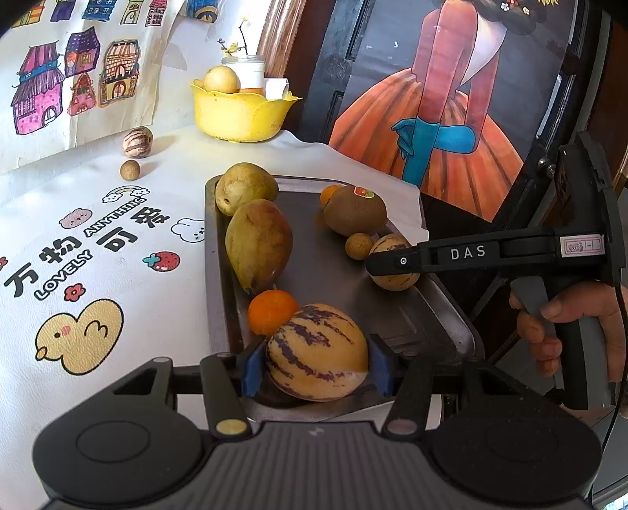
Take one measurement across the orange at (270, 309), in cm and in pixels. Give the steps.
Actual size: about 3.2 cm
Edge pixels: (250, 329), (288, 293)
Apparent size = sqrt((288 - 250)^2 + (329 - 293)^2) = 52 px
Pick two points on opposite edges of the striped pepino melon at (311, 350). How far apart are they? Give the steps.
Actual size: about 4.3 cm
Edge pixels: (287, 321), (349, 393)
Apparent size = sqrt((349 - 287)^2 + (393 - 321)^2) = 95 px
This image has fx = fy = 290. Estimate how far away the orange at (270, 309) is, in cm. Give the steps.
Distance = focal length * actual size / apparent size = 290 * 3.2 / 52 = 17.8 cm
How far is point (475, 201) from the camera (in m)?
0.810
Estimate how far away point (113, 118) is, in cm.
30.7
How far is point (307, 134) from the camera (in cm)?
79.1
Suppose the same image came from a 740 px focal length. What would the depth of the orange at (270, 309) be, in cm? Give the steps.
Distance = focal length * actual size / apparent size = 740 * 3.2 / 52 = 45.5 cm
